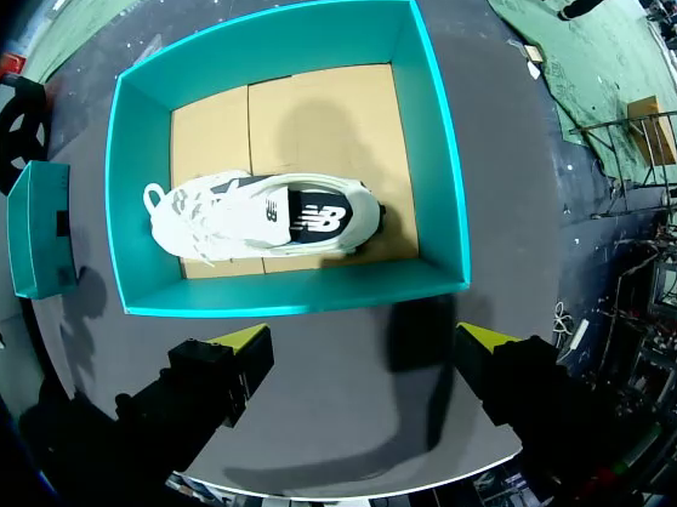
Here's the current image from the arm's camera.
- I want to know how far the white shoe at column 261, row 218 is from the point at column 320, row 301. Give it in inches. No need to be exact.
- 4 in
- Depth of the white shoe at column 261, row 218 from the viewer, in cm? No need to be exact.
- 24 cm
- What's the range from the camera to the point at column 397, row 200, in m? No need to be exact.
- 0.32 m
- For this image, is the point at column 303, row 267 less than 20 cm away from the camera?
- no
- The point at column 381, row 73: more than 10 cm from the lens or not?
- yes
